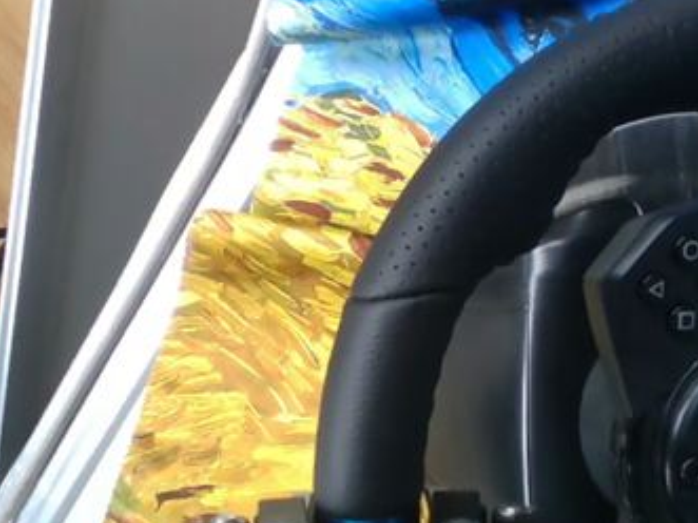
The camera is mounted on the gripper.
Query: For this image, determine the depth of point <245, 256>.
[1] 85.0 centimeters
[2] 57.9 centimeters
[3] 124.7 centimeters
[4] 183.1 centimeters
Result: 2
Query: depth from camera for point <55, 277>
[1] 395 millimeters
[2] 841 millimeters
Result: 2
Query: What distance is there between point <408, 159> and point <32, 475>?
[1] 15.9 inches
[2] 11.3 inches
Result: 1
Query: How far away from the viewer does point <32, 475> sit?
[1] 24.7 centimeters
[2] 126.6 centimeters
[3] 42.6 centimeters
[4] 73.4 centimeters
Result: 4
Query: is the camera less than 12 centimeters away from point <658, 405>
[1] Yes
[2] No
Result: 2
